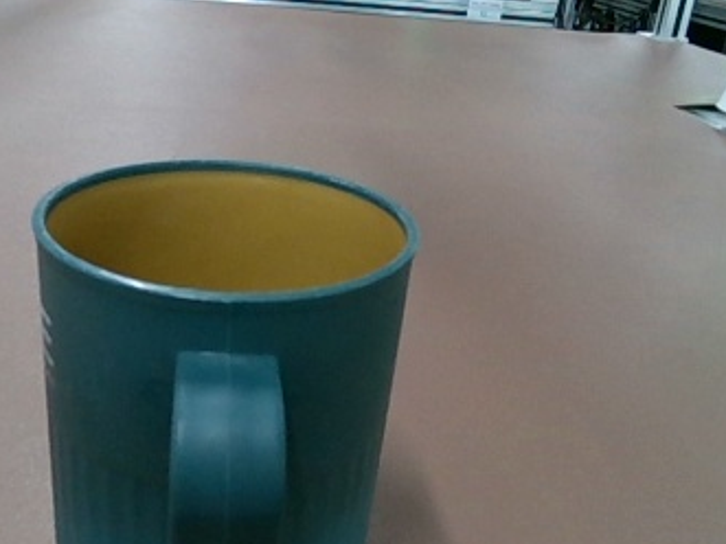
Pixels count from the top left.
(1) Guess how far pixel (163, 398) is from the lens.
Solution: 5.9in.
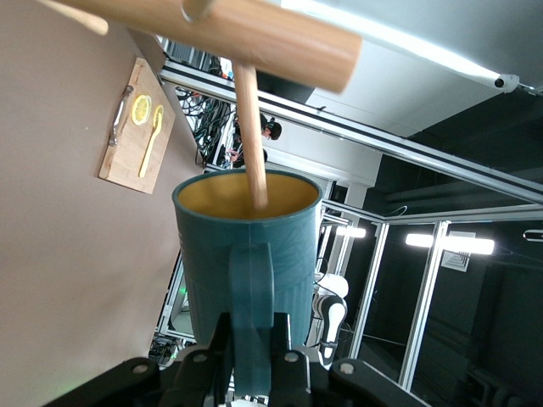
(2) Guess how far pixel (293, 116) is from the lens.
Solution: 29.9in.
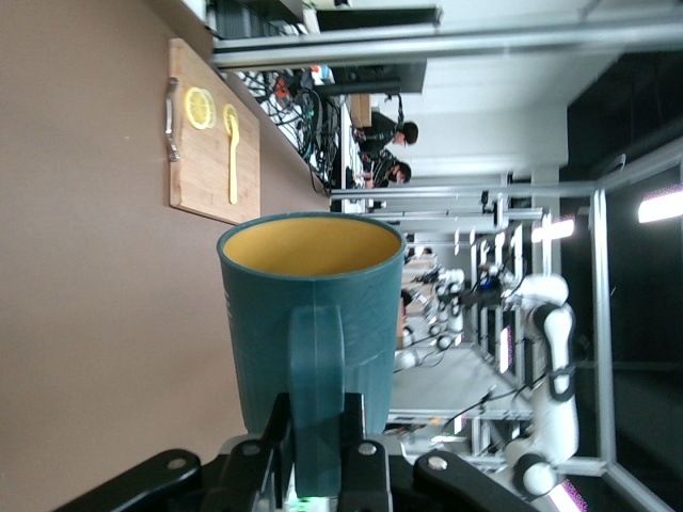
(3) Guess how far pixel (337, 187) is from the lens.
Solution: 81.3in.
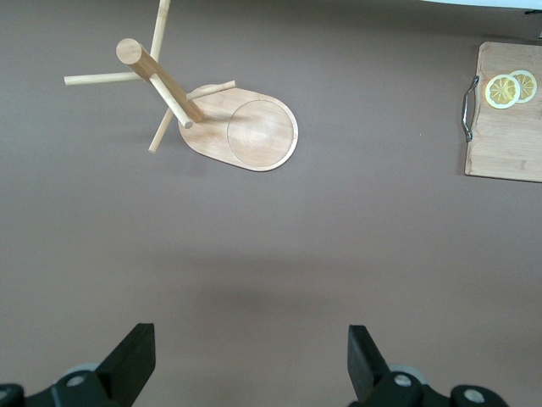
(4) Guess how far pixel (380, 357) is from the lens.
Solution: 4.7in.
